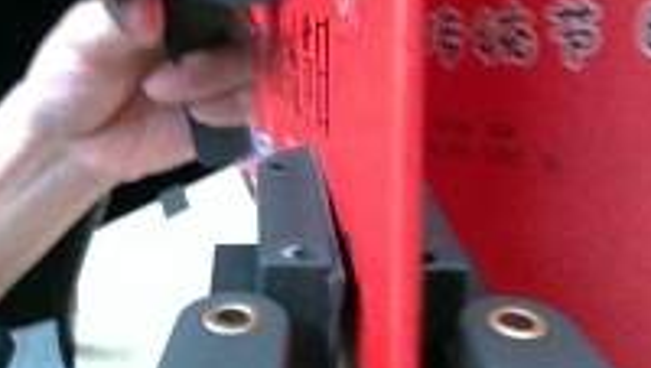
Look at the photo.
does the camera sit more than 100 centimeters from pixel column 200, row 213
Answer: No
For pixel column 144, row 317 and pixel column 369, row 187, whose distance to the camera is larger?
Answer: It's pixel column 144, row 317.
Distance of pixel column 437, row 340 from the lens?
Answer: Approximately 7.8 centimeters.
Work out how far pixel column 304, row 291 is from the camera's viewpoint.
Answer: It's 7.9 centimeters away.
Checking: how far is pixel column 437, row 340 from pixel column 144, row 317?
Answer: About 38.9 centimeters, straight-line.
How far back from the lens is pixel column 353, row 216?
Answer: About 8.4 centimeters.
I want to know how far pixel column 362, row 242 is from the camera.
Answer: I'd say 7.9 centimeters.
